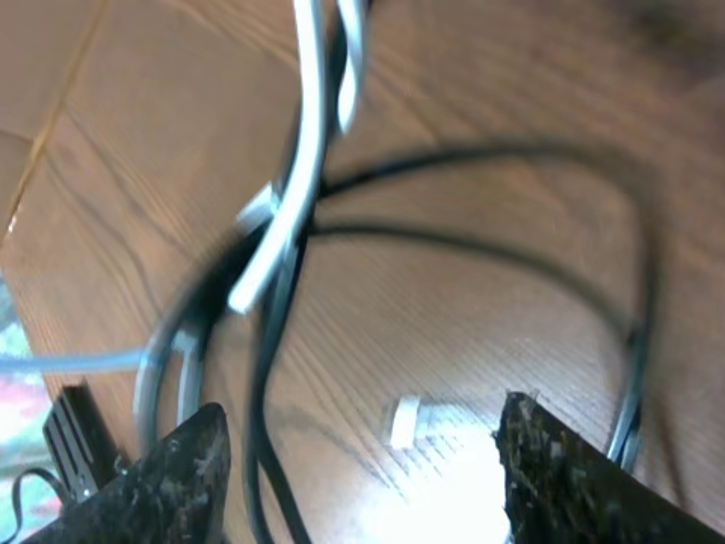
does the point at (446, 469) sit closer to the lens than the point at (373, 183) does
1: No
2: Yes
2

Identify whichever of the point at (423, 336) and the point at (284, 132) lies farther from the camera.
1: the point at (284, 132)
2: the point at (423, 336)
1

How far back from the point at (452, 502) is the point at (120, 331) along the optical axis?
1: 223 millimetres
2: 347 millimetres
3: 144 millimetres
1

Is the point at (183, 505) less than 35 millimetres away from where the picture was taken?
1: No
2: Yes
1

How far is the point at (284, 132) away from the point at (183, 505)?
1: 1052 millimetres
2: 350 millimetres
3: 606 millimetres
2

